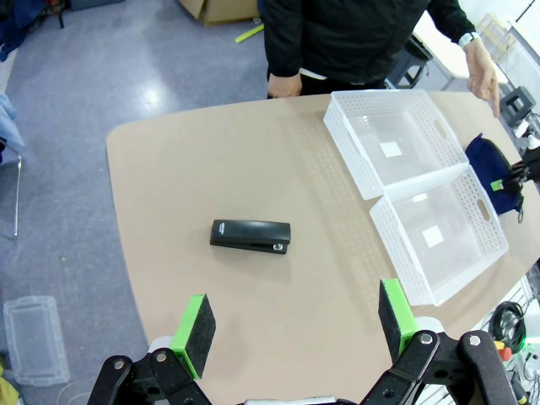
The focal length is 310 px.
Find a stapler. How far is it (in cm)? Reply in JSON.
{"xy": [251, 235], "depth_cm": 42.7}
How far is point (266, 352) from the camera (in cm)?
41.2
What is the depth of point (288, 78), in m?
0.69
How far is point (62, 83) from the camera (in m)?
1.53
